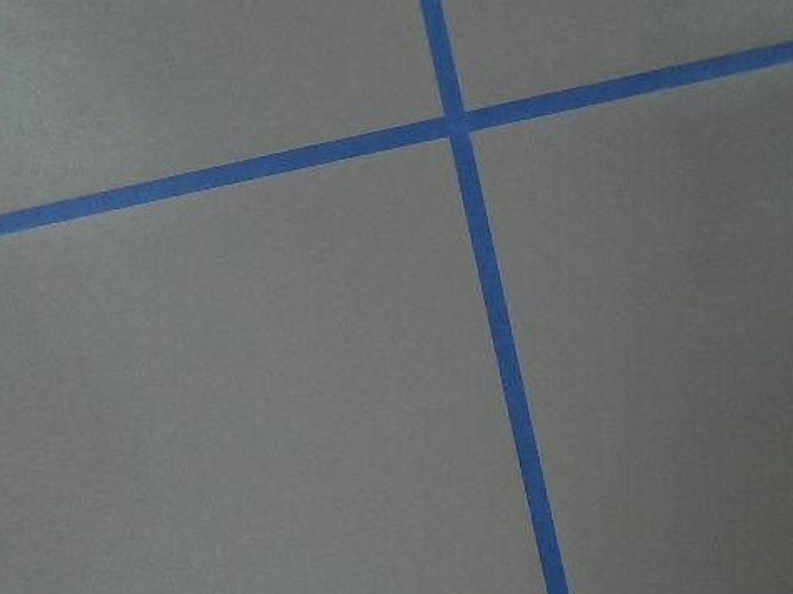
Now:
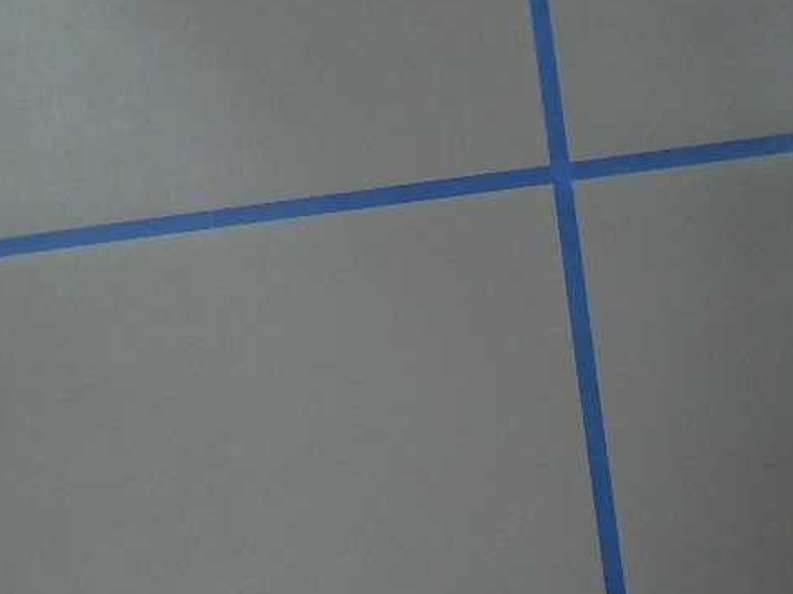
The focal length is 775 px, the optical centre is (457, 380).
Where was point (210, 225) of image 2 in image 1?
[79, 214]
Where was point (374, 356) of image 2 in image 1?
[271, 343]
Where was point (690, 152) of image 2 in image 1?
[595, 89]
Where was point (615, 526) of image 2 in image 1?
[546, 502]
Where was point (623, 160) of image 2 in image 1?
[524, 104]
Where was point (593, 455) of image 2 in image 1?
[517, 428]
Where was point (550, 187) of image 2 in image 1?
[446, 140]
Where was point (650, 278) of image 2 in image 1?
[562, 232]
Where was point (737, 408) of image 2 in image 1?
[666, 364]
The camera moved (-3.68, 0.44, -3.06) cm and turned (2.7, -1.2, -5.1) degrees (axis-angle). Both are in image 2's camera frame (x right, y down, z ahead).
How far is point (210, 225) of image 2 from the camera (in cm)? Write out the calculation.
Match in image 1: (79, 214)
Lens distortion: small
Corrected for the turn = (79, 214) rotated by (-2.7, 1.2, 5.1) degrees = (117, 222)
Parallax in x = 117 - 210 = -93 px
Pixels from centre = 117 - 457 = -340 px
Depth = (focal length * move right - pixels from centre * move ahead) / parallax = (775 * (-3.68) - (-340) * (-3.06)) / (-93) = (-2852 - 1040.4) / (-93) = -3892.4 / (-93) = 41.9 cm
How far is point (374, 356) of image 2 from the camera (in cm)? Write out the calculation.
Match in image 1: (271, 343)
Lens distortion: small
Corrected for the turn = (271, 343) rotated by (-2.7, 1.2, 5.1) degrees = (291, 364)
Parallax in x = 291 - 374 = -83 px
Pixels from centre = 291 - 457 = -166 px
Depth = (focal length * move right - pixels from centre * move ahead) / parallax = (775 * (-3.68) - (-166) * (-3.06)) / (-83) = (-2852 - 507.96) / (-83) = -3359.96 / (-83) = 40.5 cm
